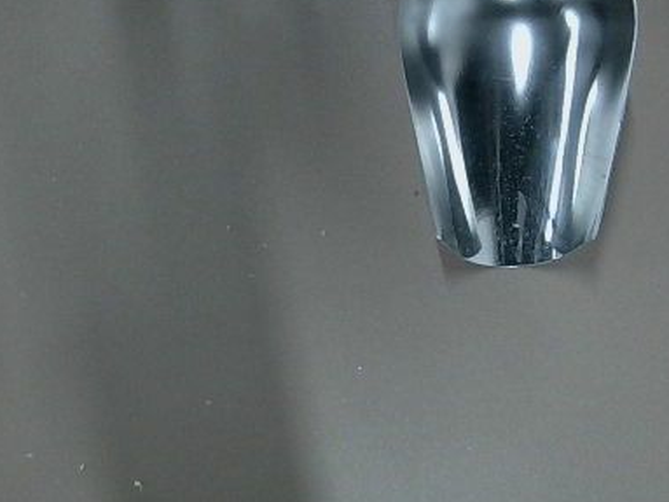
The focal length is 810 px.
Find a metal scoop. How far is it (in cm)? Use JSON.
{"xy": [519, 23], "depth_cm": 32.8}
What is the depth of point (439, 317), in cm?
36.3
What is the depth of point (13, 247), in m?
0.366
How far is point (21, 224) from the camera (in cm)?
36.6
